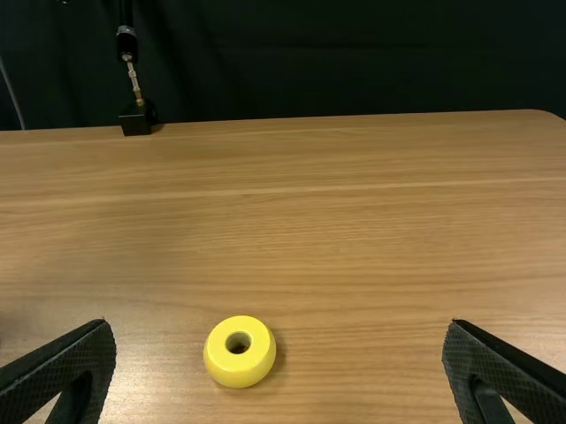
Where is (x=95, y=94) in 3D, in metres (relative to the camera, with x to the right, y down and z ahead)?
(-0.370, -0.243, 0.690)

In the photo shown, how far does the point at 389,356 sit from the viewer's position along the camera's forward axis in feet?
0.789

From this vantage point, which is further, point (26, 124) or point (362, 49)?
point (26, 124)

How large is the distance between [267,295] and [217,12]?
55.4cm

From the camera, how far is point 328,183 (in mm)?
426

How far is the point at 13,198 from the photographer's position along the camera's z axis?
42.8 cm

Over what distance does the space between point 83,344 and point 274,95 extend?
2.196 feet

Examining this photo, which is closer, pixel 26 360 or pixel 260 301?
pixel 26 360

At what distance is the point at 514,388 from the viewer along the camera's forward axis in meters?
0.066

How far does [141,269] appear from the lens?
0.319 m

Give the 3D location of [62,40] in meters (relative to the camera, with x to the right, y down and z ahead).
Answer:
(-0.404, -0.327, 0.638)

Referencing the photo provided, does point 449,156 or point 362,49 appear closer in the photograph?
point 449,156

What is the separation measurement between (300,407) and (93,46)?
0.711 meters

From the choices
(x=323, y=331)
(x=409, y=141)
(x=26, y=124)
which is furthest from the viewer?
(x=26, y=124)

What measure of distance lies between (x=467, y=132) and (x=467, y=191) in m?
0.183

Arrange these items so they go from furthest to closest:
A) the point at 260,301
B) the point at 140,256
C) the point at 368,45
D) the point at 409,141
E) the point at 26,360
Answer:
1. the point at 368,45
2. the point at 409,141
3. the point at 140,256
4. the point at 260,301
5. the point at 26,360

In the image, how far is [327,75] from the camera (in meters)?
0.664

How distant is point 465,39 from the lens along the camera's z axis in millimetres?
614

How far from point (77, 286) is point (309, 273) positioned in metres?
0.207

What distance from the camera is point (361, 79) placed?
664mm

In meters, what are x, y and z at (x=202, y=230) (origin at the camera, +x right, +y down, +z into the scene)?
(-0.078, 0.018, 0.362)

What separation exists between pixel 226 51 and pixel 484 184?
0.504 meters

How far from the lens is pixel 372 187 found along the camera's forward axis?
415 millimetres
